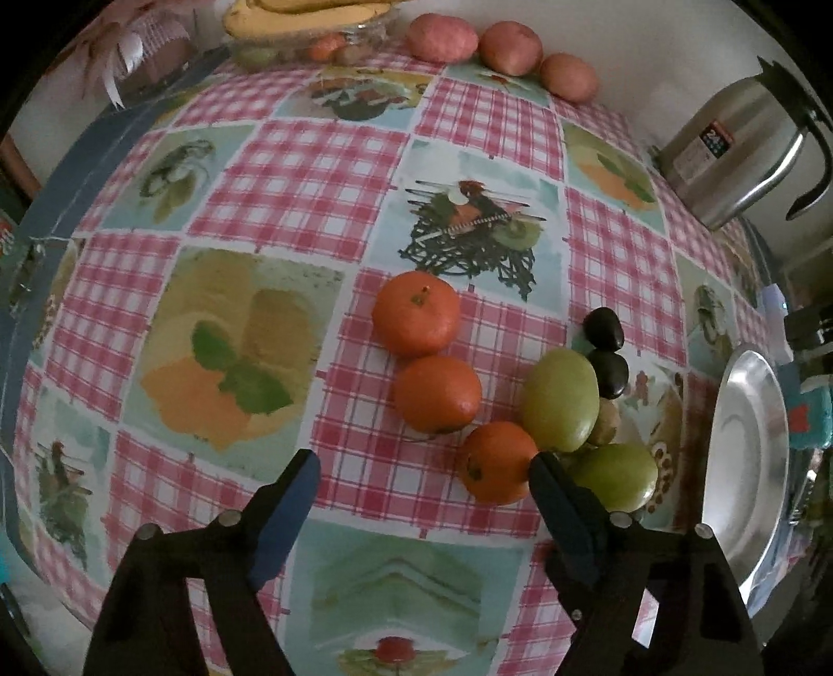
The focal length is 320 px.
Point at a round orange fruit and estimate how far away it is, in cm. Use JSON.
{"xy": [438, 393], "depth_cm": 12.5}
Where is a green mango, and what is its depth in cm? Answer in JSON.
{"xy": [620, 472], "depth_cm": 12.7}
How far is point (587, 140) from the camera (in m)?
0.232
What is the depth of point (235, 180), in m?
0.167
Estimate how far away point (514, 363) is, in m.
0.167
